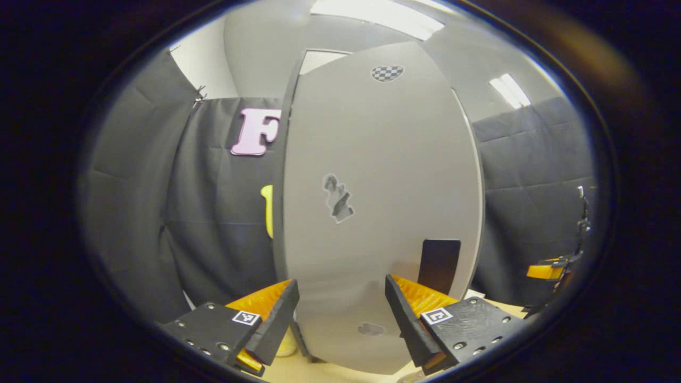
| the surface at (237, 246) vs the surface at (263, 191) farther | the surface at (263, 191) |
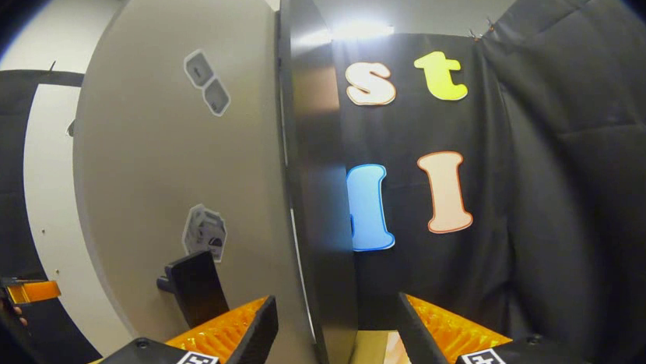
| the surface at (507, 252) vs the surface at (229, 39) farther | the surface at (507, 252) |
